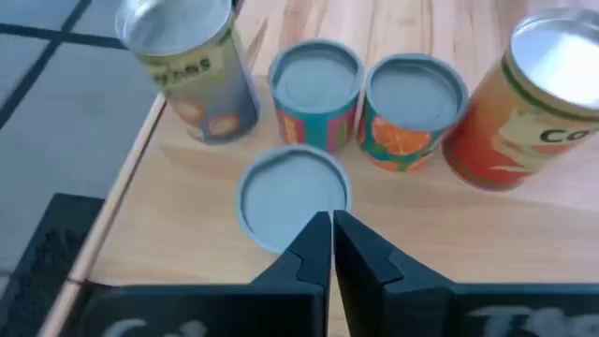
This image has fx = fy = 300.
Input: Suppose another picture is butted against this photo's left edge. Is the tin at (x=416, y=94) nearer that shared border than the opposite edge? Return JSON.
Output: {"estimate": "no"}
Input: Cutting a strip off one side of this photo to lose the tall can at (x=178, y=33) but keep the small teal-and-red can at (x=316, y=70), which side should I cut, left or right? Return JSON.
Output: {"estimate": "left"}
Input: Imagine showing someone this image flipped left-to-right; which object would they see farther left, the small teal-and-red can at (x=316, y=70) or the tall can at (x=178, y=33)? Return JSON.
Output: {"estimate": "the small teal-and-red can"}
